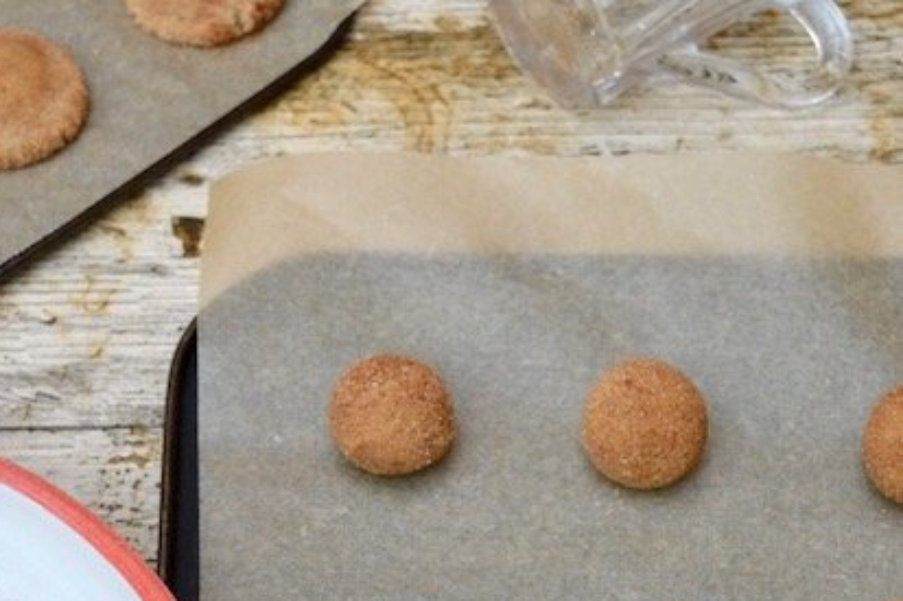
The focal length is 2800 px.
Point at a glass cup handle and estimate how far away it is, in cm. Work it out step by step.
Position in the image: (766, 86)
Opposite edges: (657, 68), (849, 29)
Apparent span = sqrt((849 - 657)**2 + (68 - 29)**2) = 196 px
True span ~ 6.4 cm
Depth = focal length * true span / apparent span = 2800 * 6.4 / 196 = 91.4 cm
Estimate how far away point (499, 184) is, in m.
0.890
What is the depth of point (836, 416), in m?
0.855
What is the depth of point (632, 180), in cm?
88.7
